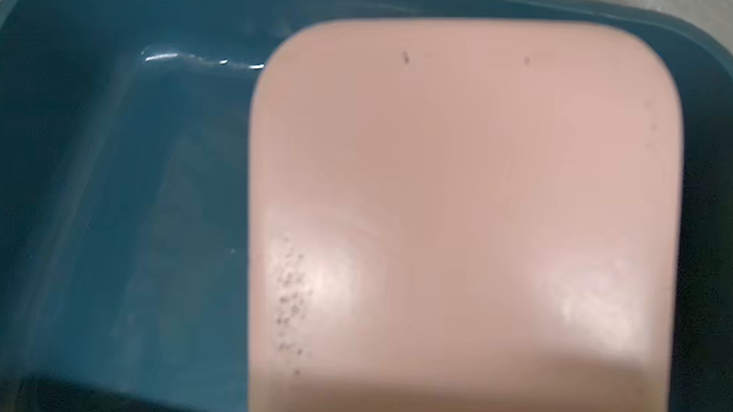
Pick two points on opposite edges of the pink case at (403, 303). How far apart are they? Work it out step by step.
Physical size ≈ 6.7 cm
Edge pixels: (249, 303), (675, 305)
Size in pixels = √((675 - 249)² + (305 - 303)²) = 426 px
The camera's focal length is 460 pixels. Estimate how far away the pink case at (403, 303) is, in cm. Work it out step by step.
Depth = focal length × physical size / size in pixels = 460 × 6.7 / 426 = 7.2 cm
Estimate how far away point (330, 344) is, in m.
0.074
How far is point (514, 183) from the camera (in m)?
0.074
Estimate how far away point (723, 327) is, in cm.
20.1
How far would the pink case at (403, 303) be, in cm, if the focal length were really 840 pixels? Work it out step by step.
Depth = focal length × physical size / size in pixels = 840 × 6.7 / 426 = 13.2 cm
